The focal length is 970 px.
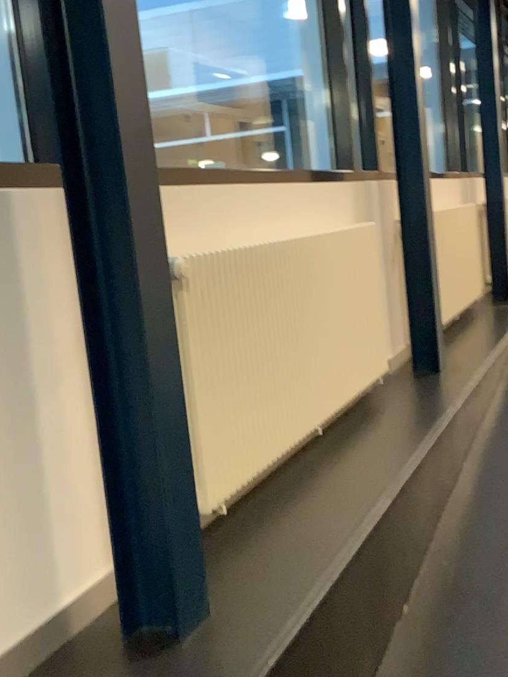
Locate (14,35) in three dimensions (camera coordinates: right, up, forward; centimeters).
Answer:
(-59, 75, 244)

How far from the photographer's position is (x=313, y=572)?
8.22ft

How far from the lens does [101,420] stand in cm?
221

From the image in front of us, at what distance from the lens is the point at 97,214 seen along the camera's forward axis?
2.18 meters

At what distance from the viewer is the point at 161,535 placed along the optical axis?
2204 millimetres

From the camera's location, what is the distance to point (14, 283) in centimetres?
220

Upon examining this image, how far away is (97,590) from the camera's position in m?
2.44

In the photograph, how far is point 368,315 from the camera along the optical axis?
4.47 metres

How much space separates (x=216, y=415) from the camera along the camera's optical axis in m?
2.89

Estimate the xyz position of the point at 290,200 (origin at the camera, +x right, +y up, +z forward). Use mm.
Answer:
(149, 566, 3985)

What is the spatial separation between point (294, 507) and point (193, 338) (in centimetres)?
69

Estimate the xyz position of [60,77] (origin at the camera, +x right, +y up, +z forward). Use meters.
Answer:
(-0.46, 0.62, 2.32)

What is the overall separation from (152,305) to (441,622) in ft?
5.01

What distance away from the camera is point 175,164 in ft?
9.99
